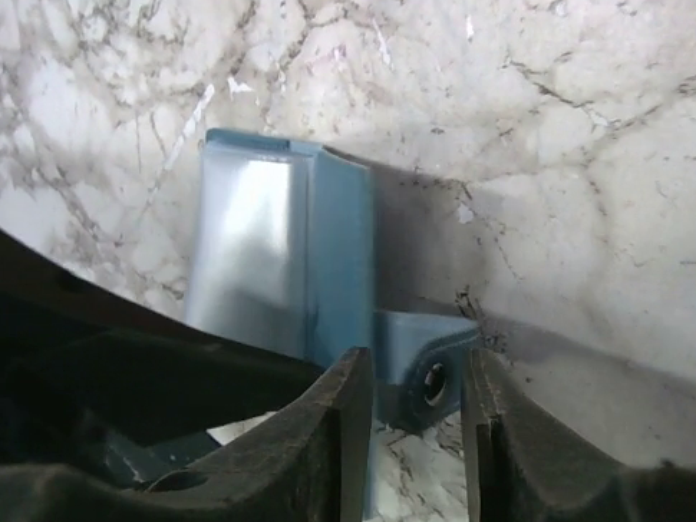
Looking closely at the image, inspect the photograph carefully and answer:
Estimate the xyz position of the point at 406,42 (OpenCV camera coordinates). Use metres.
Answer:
(0.019, -0.069, 0.197)

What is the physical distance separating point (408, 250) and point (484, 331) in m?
0.039

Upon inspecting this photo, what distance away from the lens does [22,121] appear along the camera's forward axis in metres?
0.484

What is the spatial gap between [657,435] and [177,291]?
0.255m

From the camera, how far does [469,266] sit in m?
0.188

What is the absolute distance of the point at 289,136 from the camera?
0.816 feet

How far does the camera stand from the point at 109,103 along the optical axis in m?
0.370

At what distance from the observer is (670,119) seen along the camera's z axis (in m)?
0.136

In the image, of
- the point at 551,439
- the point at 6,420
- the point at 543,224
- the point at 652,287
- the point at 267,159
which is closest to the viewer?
the point at 551,439

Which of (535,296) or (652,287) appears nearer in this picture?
(652,287)

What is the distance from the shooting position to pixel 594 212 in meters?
0.154

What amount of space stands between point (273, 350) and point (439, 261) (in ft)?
0.198

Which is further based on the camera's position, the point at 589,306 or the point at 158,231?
the point at 158,231

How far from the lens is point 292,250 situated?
199 mm

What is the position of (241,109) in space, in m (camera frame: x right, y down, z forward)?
(-0.043, -0.063, 0.271)

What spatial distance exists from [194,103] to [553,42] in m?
0.188

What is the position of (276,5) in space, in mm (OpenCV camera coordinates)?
(-26, -97, 245)

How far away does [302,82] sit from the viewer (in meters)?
0.239

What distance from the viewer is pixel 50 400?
204 mm

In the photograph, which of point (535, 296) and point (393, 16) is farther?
point (393, 16)

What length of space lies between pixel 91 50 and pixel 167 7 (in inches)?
3.66

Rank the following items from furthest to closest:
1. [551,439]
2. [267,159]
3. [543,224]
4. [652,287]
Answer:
1. [267,159]
2. [543,224]
3. [652,287]
4. [551,439]

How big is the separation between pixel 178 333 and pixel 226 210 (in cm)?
5.5
